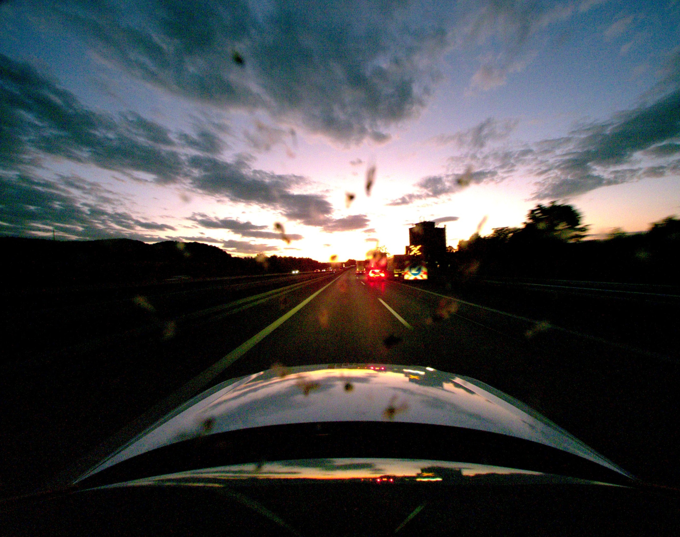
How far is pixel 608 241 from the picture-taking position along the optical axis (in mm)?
57465

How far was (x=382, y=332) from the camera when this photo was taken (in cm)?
601

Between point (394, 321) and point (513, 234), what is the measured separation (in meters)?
56.5

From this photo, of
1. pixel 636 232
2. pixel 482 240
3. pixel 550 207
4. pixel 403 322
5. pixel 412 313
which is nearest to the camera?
pixel 403 322

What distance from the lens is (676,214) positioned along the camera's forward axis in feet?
145

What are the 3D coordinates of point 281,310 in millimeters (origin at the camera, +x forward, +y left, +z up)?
(9811, 2429, -1637)

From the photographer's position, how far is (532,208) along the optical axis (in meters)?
45.1

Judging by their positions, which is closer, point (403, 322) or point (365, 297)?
point (403, 322)

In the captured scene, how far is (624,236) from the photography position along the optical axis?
6331 cm

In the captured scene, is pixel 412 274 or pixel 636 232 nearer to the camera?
pixel 412 274

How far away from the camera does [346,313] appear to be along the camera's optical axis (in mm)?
8806

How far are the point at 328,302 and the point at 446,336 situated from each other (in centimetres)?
679

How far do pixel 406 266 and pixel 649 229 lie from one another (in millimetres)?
52076

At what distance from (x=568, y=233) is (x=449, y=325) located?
45.7 metres

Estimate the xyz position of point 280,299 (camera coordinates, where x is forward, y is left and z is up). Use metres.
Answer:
(12.93, 3.25, -1.64)

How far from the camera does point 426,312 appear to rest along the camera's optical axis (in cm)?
879

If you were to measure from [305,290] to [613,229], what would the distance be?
279ft

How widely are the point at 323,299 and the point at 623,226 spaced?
287ft

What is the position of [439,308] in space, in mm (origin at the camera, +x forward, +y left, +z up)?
(9483, -3532, -1532)

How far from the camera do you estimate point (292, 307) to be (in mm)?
10492

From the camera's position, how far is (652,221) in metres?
46.1

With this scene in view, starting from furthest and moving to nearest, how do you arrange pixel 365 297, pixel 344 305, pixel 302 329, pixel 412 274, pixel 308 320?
pixel 412 274
pixel 365 297
pixel 344 305
pixel 308 320
pixel 302 329

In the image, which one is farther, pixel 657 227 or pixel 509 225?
pixel 509 225
